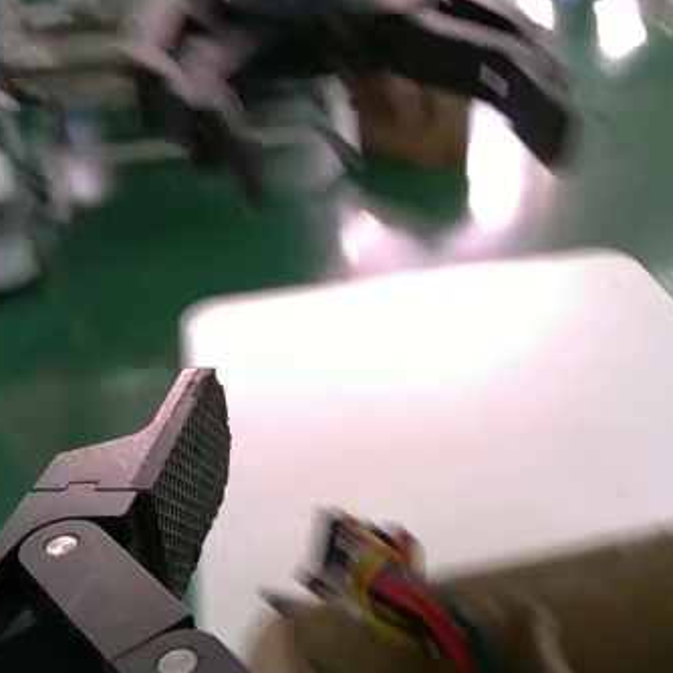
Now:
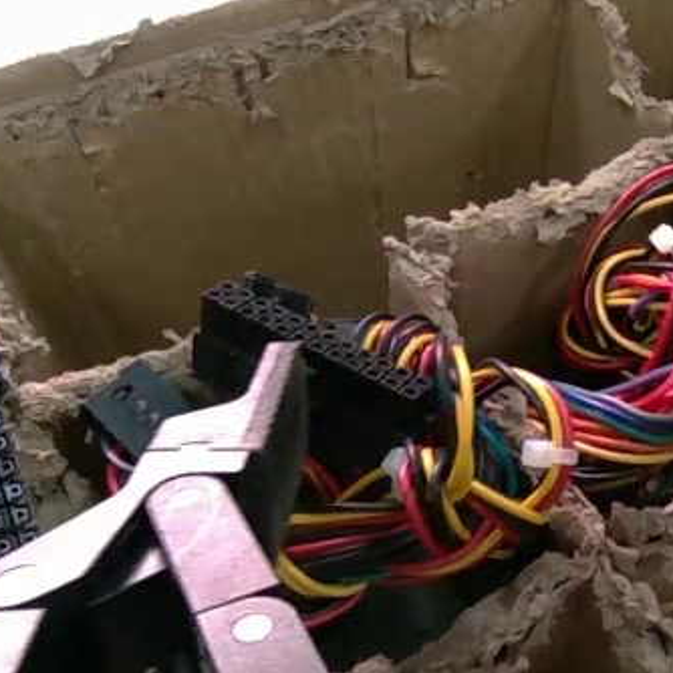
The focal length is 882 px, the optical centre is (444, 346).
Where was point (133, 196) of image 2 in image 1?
[622, 625]
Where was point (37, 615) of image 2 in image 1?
on the gripper
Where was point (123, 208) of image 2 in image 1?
[614, 631]
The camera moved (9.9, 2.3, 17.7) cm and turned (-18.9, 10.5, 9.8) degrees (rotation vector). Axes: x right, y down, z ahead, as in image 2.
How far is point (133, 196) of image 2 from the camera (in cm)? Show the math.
In image 1: (622, 625)
Lens distortion: small
Without the rotation = (622, 625) rotated by (18.9, -10.5, -9.8) degrees = (471, 305)
Parallax in x = 471 - 133 = 338 px
Pixels from centre = 471 - 444 = 27 px
Depth = (focal length × move right - pixels from centre × move ahead) / parallax = (882 × 9.9 - 27 × 17.7) / 338 = (8731.8 - 477.9) / 338 = 8253.9 / 338 = 24.4 cm
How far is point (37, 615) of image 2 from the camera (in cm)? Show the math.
In image 1: it moves with the camera, so can't triangulate
Estimated depth ≈ 9.0 cm
